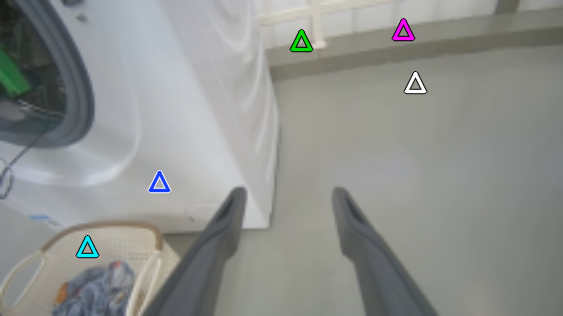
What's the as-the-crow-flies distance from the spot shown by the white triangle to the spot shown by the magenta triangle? 36.6 centimetres
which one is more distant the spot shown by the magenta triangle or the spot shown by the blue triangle The spot shown by the magenta triangle
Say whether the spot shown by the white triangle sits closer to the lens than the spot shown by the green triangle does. Yes
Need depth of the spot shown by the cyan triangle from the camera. 43.0 centimetres
